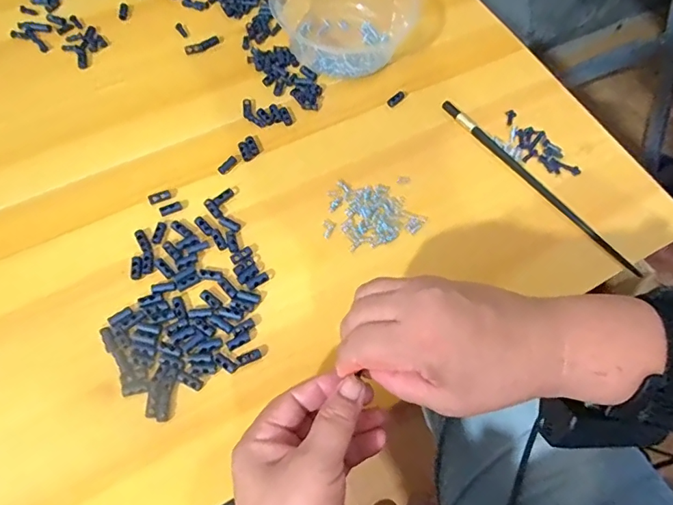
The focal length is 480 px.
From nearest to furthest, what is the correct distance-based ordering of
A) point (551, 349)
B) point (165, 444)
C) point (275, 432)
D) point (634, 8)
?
point (551, 349), point (275, 432), point (165, 444), point (634, 8)

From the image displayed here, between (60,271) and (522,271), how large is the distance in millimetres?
374

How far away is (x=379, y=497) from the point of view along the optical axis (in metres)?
0.79

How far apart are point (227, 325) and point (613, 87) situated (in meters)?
1.14

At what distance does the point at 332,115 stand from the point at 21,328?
31.3cm

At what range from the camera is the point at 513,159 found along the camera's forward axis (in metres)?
0.45

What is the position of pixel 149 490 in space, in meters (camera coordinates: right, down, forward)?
(-0.126, 0.160, 0.324)

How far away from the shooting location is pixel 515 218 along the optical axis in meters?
0.43

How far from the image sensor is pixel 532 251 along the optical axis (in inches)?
16.43

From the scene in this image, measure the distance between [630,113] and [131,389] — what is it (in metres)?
1.23

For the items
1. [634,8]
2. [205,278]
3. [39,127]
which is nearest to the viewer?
[205,278]

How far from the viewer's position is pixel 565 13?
1040 millimetres

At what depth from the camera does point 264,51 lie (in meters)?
0.49

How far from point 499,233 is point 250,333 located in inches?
9.04

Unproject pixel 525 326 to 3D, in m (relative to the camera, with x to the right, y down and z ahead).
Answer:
(0.098, 0.038, 0.249)

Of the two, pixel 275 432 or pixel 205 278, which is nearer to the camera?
pixel 275 432

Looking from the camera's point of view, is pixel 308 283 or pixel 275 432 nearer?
pixel 275 432

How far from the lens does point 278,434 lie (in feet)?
0.90

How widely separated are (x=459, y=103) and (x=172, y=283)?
31.9cm

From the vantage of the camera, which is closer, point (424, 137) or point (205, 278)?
point (205, 278)

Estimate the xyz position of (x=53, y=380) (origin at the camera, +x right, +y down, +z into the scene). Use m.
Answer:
(-0.201, 0.090, 0.340)

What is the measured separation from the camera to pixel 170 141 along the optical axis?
442 millimetres

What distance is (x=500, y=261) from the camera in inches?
16.36
